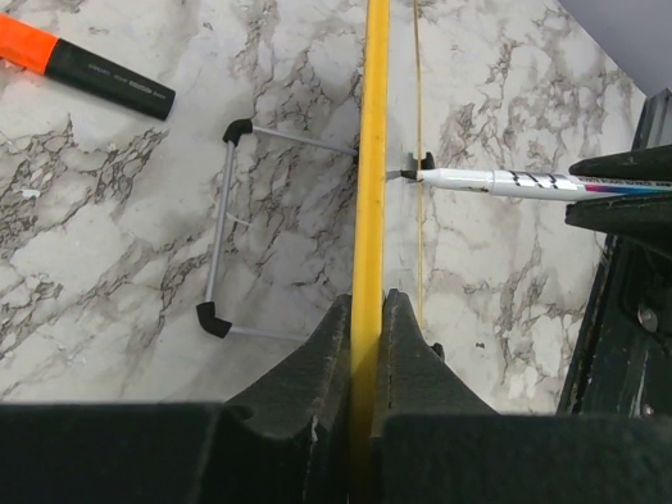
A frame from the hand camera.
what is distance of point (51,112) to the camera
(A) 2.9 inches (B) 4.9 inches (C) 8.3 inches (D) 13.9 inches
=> D
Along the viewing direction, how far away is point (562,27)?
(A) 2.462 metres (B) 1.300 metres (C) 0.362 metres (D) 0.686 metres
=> D
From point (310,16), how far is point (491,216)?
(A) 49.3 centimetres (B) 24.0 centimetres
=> B
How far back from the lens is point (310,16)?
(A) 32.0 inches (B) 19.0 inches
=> B
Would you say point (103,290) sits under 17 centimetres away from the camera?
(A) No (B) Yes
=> A
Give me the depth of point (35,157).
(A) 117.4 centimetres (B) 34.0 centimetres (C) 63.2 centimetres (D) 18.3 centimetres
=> B
